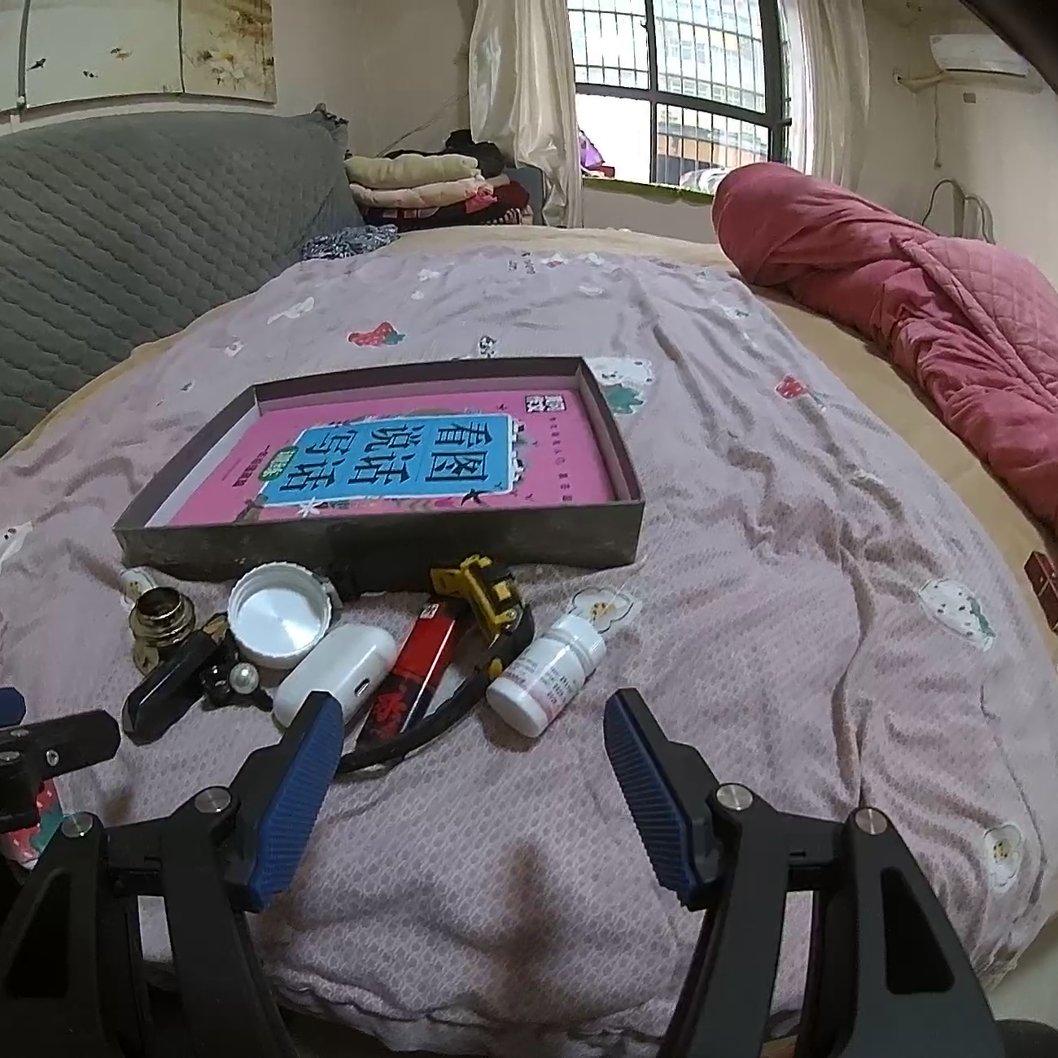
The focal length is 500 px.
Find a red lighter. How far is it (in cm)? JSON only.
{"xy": [402, 696], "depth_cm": 19.8}
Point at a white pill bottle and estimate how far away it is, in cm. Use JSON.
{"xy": [556, 666], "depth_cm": 18.4}
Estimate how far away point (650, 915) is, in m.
0.125
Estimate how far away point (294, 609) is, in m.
0.230
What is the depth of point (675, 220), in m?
2.173
